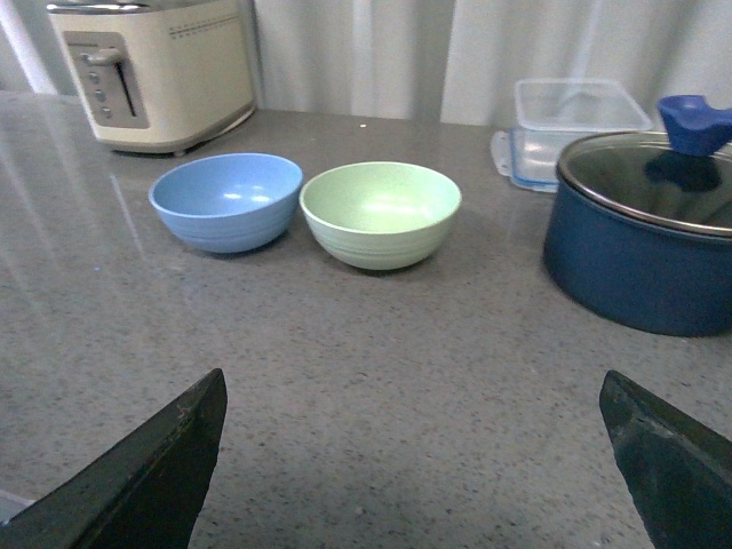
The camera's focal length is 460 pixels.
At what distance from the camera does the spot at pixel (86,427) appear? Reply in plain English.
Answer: The spot at pixel (86,427) appears at a camera distance of 259 millimeters.
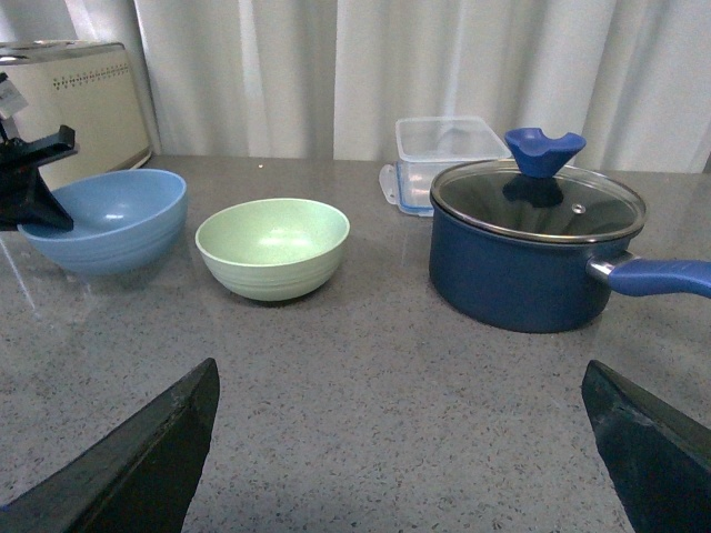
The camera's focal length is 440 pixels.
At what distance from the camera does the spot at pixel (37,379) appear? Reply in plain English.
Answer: The spot at pixel (37,379) appears at a camera distance of 307 millimeters.
